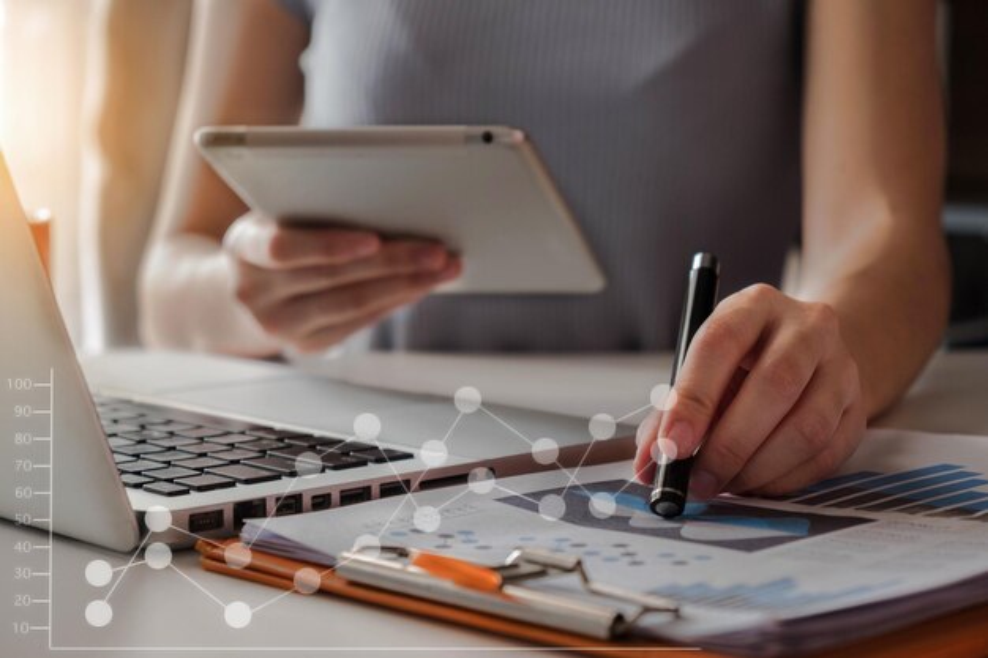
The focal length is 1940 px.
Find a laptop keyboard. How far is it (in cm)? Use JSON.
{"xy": [217, 448], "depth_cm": 86.9}
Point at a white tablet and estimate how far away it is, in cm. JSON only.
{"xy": [420, 196], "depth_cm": 112.8}
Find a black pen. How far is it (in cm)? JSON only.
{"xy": [687, 329], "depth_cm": 89.4}
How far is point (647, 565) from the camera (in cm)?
71.0
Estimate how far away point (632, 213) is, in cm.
149.9
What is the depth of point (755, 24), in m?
1.430
